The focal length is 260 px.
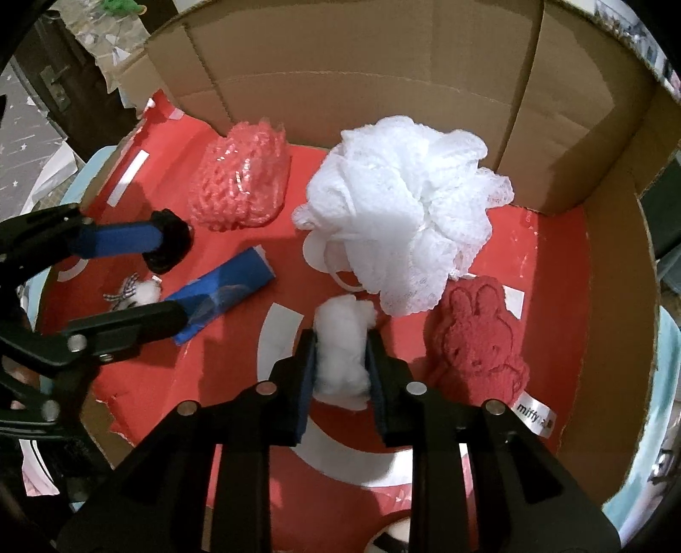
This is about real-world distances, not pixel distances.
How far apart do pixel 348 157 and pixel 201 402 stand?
0.500 ft

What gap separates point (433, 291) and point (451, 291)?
0.040ft

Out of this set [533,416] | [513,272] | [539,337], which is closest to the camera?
[533,416]

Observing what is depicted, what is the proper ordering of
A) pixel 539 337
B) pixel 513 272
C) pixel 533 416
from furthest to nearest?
pixel 513 272, pixel 539 337, pixel 533 416

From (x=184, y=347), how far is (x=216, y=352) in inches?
1.04

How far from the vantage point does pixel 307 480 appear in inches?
4.10

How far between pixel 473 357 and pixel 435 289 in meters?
0.035

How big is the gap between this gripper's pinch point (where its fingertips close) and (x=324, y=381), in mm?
32

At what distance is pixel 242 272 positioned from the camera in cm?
13.6

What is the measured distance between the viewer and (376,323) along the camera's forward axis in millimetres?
133

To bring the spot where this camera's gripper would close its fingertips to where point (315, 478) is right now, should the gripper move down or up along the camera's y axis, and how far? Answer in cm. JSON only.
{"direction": "down", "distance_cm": 7.0}

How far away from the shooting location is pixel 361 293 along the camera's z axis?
13.9 cm

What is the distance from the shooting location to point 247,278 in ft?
0.446

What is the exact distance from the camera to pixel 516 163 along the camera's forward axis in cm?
11.8

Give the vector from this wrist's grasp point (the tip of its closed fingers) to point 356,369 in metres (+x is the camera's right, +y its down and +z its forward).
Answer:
(0.006, 0.003, -0.029)

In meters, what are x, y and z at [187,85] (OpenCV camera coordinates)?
(-0.128, -0.159, 0.154)

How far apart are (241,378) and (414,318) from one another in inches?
3.88

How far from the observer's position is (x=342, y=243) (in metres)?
0.117

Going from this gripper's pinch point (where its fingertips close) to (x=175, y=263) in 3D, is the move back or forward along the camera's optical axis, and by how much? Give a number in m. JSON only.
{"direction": "forward", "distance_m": 0.035}

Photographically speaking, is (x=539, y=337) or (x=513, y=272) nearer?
(x=539, y=337)

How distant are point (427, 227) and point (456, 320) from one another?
43mm

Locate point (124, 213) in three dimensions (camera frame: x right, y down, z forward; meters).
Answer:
(-0.185, -0.050, 0.168)

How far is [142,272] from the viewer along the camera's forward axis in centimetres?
16.5

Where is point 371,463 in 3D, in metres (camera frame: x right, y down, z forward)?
(0.016, 0.096, 0.105)

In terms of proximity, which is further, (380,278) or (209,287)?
(209,287)

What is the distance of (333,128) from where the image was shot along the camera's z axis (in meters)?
0.164
